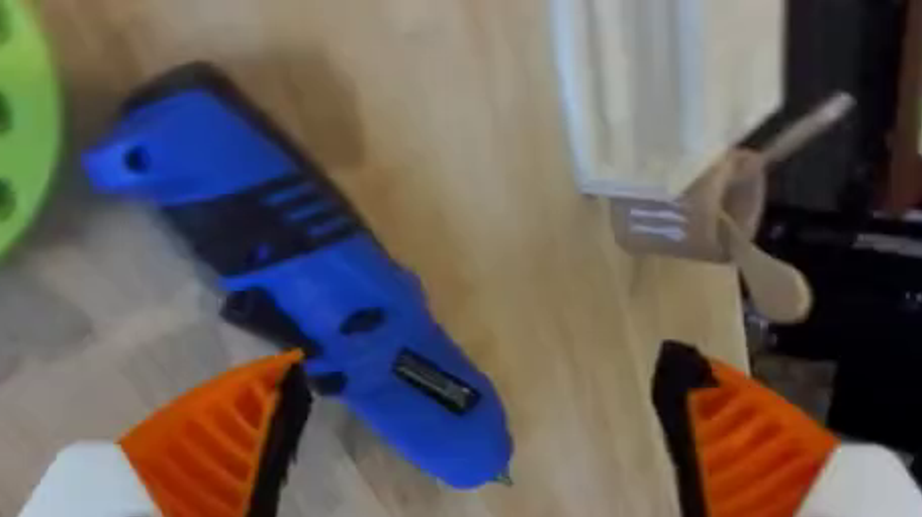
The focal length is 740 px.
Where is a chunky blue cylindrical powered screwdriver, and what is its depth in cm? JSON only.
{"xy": [302, 305], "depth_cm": 22.5}
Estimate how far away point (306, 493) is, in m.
0.296
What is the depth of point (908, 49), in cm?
110.4
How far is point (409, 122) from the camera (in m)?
0.290
